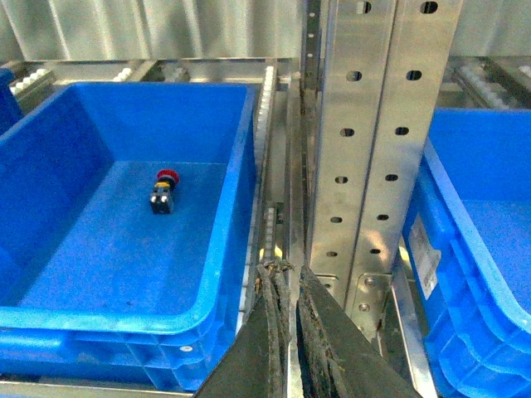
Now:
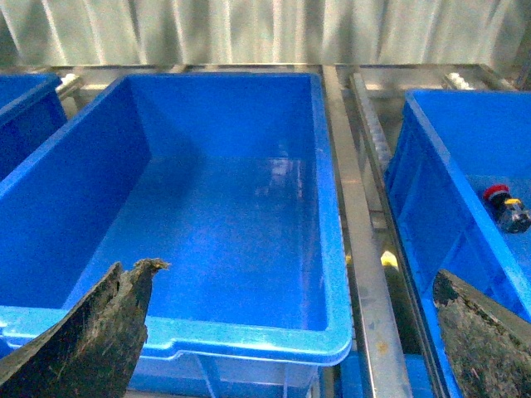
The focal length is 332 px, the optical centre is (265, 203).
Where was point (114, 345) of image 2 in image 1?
on the gripper
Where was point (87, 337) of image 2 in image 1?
on the gripper
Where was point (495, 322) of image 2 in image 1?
on the gripper
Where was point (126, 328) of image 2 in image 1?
on the gripper
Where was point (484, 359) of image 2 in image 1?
on the gripper
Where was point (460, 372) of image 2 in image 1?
on the gripper
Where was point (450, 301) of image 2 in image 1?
on the gripper
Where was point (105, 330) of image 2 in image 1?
on the gripper
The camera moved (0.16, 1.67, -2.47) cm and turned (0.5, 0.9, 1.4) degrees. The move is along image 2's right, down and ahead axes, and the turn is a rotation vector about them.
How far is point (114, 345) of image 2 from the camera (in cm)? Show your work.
Same point in image 1: it moves with the camera, so can't triangulate
Estimated depth: about 8.3 cm
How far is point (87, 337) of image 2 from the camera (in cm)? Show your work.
Same point in image 1: it moves with the camera, so can't triangulate
Estimated depth: about 7.2 cm
